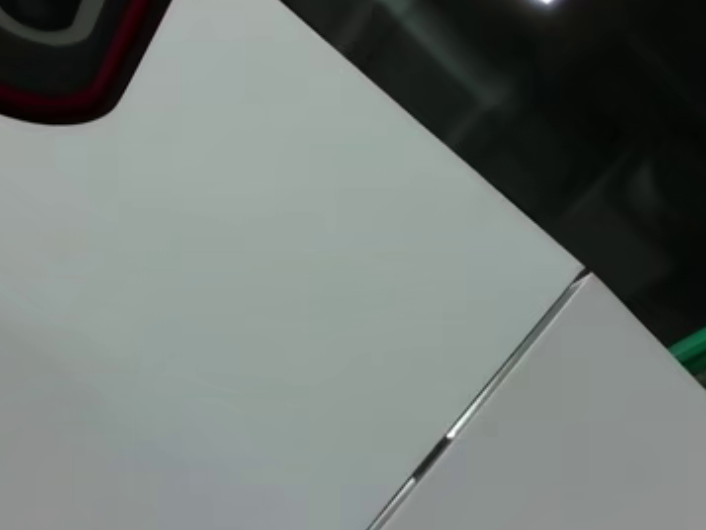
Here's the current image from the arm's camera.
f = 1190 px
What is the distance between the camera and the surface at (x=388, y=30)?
225.9 centimetres
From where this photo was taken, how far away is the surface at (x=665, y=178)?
232.8 centimetres
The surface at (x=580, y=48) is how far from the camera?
234.9 centimetres
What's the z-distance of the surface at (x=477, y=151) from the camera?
224.0 centimetres
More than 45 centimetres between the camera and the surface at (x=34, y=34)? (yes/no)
No
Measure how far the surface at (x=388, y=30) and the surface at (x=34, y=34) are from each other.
205.1 centimetres
